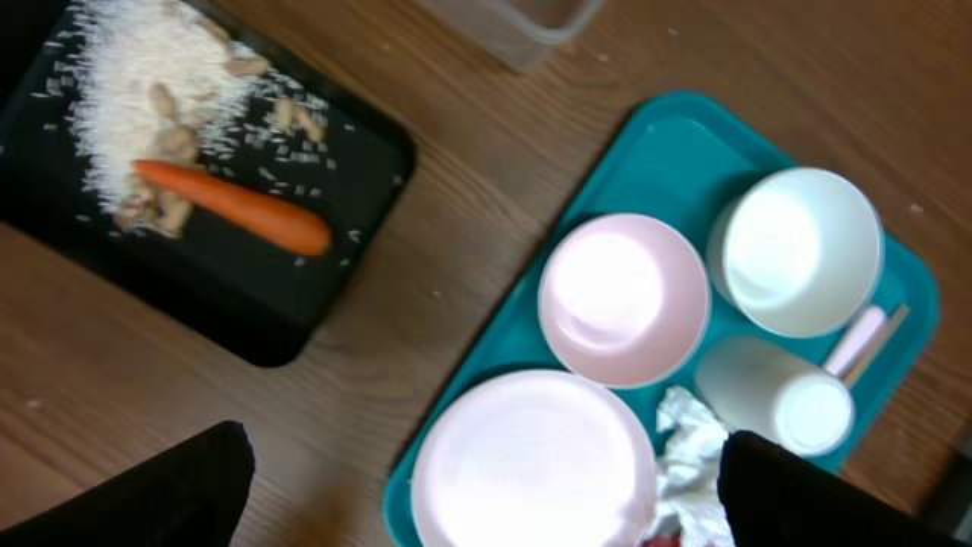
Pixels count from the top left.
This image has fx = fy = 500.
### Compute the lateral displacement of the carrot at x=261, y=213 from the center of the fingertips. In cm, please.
left: 15.0 centimetres

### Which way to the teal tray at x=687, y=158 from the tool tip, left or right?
right

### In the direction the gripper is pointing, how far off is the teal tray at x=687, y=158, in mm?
311 millimetres

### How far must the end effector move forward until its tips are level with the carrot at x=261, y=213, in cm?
24.0 centimetres

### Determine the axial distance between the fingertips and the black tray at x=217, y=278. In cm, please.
24.5 centimetres

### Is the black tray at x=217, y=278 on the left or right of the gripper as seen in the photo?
left

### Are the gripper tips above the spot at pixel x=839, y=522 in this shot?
yes

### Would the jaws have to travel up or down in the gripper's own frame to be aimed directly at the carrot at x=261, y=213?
down

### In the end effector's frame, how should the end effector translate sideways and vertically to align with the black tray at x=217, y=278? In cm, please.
left: 19.4 centimetres; down: 8.6 centimetres

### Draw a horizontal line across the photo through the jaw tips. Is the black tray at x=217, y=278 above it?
yes

